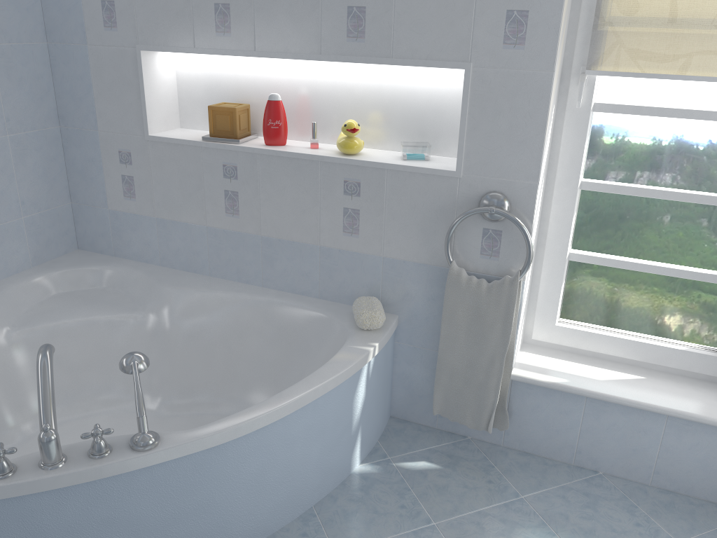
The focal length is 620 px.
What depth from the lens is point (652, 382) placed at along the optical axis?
213 cm

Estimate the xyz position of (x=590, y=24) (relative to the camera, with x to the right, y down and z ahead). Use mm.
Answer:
(711, -748, 1902)

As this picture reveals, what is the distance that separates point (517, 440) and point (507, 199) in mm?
904

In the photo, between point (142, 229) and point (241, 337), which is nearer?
point (241, 337)

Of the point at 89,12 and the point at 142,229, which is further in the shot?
the point at 142,229

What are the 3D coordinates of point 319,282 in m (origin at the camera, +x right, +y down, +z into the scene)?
(-0.15, 0.05, 2.38)

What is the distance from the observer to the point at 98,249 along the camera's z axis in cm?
278

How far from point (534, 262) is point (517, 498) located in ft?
2.67

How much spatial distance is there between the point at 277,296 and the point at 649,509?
58.6 inches

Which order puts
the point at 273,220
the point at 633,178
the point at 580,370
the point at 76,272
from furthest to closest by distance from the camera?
the point at 76,272 > the point at 273,220 > the point at 580,370 > the point at 633,178

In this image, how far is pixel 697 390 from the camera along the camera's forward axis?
2086 millimetres

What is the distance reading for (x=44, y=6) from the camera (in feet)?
8.03

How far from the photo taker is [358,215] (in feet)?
7.29

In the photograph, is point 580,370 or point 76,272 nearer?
point 580,370

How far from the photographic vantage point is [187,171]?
245 cm

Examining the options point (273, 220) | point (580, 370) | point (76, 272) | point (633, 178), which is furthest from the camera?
point (76, 272)

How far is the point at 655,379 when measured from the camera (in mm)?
2144

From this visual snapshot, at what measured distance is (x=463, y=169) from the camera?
2.01 meters

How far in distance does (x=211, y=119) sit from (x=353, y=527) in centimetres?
153

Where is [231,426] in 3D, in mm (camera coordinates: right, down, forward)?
(-337, 417, 1648)

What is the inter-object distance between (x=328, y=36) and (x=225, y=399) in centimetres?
139

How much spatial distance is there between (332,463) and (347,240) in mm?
778

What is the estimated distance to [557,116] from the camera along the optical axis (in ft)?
6.71
